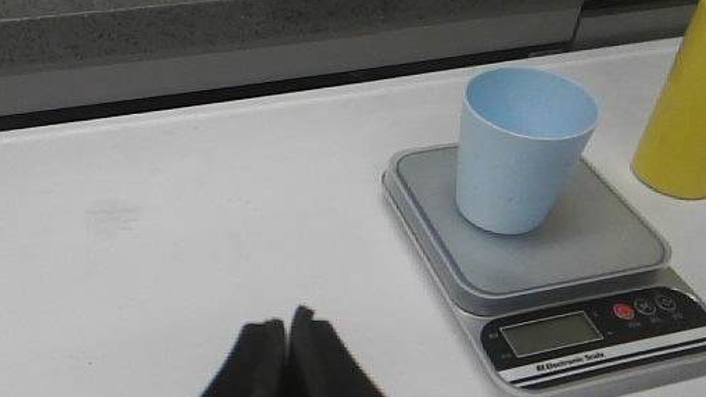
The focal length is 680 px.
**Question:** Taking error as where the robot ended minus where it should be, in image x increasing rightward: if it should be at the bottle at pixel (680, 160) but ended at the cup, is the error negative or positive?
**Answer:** Negative

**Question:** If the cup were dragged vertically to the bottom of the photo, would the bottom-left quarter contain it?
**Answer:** No

